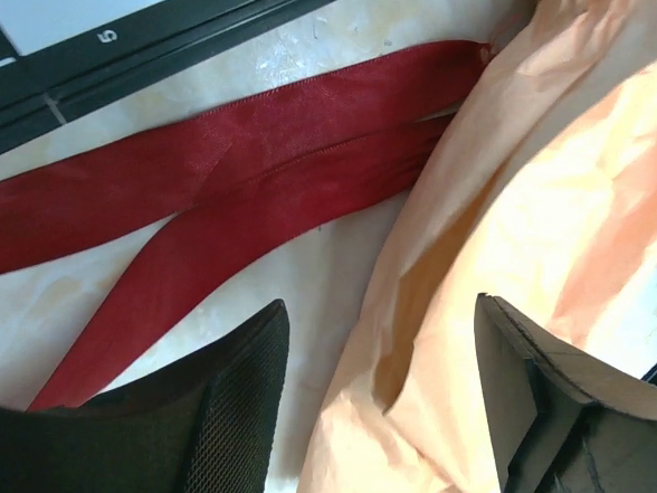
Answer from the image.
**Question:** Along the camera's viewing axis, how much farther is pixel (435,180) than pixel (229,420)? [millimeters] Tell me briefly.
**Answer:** 76 mm, approximately.

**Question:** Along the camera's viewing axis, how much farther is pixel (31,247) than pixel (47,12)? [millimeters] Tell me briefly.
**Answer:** 29 mm, approximately.

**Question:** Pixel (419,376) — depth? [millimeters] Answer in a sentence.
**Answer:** Its depth is about 172 mm.

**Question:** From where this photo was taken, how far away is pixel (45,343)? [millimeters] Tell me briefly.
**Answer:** 152 mm, roughly.

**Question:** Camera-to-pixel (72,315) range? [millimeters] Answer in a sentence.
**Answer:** It's about 153 mm away.

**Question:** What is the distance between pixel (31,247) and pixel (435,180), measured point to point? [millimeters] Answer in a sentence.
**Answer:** I get 123 mm.

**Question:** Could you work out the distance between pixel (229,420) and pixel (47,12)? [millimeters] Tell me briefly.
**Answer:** Just about 97 mm.

